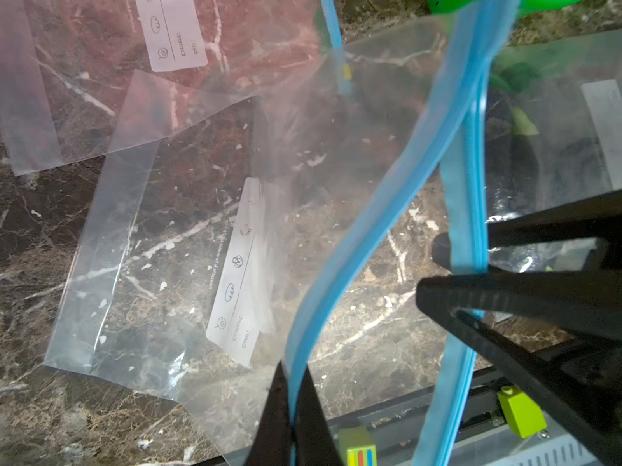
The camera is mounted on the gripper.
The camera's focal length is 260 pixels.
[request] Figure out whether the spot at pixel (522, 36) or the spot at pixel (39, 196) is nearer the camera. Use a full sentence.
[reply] Comparing the spot at pixel (39, 196) and the spot at pixel (522, 36), the smaller distance from the camera belongs to the spot at pixel (39, 196).
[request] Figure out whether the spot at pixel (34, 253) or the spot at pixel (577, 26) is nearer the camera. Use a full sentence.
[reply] Comparing the spot at pixel (577, 26) and the spot at pixel (34, 253), the smaller distance from the camera belongs to the spot at pixel (34, 253).
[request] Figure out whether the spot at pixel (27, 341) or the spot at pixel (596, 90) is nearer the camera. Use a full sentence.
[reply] Comparing the spot at pixel (596, 90) and the spot at pixel (27, 341), the smaller distance from the camera belongs to the spot at pixel (27, 341).
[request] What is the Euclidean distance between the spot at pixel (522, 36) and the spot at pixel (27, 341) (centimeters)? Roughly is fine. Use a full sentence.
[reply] The estimated distance from the spot at pixel (27, 341) to the spot at pixel (522, 36) is 59 centimeters.
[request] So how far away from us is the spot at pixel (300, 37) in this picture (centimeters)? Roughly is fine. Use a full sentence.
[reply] The spot at pixel (300, 37) lies at roughly 26 centimeters from the camera.
